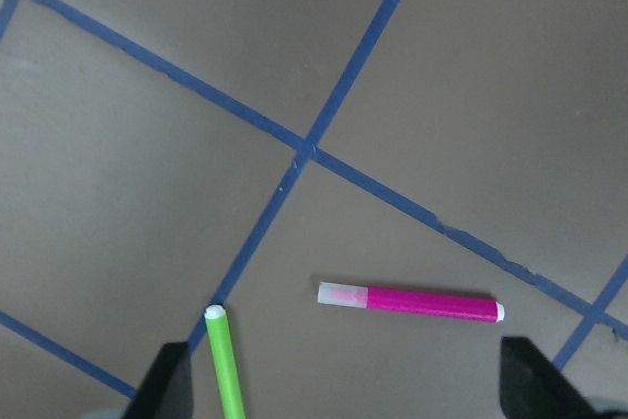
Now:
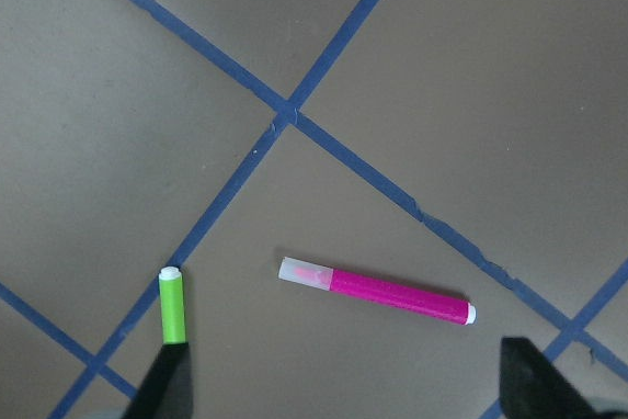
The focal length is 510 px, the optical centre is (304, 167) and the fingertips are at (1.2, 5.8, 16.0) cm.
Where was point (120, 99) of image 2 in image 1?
[147, 156]
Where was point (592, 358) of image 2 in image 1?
[615, 336]
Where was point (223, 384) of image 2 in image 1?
[276, 408]
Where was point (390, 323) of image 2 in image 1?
[426, 330]
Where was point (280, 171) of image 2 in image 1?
[306, 204]
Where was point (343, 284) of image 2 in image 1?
[379, 300]
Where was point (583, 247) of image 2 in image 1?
[595, 237]
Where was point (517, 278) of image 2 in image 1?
[538, 273]
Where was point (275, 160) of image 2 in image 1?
[300, 194]
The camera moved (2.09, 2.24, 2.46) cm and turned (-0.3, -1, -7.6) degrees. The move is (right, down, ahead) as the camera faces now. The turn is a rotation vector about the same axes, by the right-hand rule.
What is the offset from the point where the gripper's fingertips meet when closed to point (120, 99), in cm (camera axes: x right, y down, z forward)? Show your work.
In image 1: (147, 156)
Lens distortion: small
With the camera's turn undone = (147, 156) rotated by (0.3, 1, 7.6) degrees = (160, 133)
Shift in x = 160 - 120 = 40 px
Pixels from centre = 160 - 304 = -144 px
Depth = (focal length * move right - pixels from centre * move ahead) / shift = (510 * 2.09 - (-144) * 2.46) / 40 = (1065.9 - (-354.24)) / 40 = 1420.14 / 40 = 35.5 cm
Right of the camera = (x - centre x) * depth / focal length = (120 - 304) * 35.5 / 510 = -12.8 cm
Down from the camera = (y - centre y) * depth / focal length = (99 - 167) * 35.5 / 510 = -4.7 cm
Offset = (right, down, depth) - fingertips = (-12.8, -4.7, 35.5) - (1.2, 5.8, 16.0) = (-14.0, -10.5, 19.5) cm
Would closing now pinch that exact spot? no
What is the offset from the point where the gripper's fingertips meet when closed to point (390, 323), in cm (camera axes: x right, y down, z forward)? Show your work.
In image 1: (426, 330)
Lens distortion: small
With the camera's turn undone = (426, 330) rotated by (0.3, 1, 7.6) degrees = (413, 343)
Shift in x = 413 - 390 = 23 px
Pixels from centre = 413 - 304 = 109 px
Depth = (focal length * move right - pixels from centre * move ahead) / shift = (510 * 2.09 - 109 * 2.46) / 23 = (1065.9 - 268.14) / 23 = 797.76 / 23 = 34.7 cm
Right of the camera = (x - centre x) * depth / focal length = (390 - 304) * 34.7 / 510 = 5.9 cm
Down from the camera = (y - centre y) * depth / focal length = (323 - 167) * 34.7 / 510 = 10.6 cm
Offset = (right, down, depth) - fingertips = (5.9, 10.6, 34.7) - (1.2, 5.8, 16.0) = (4.7, 4.8, 18.7) cm
Would closing now pinch that exact spot? no
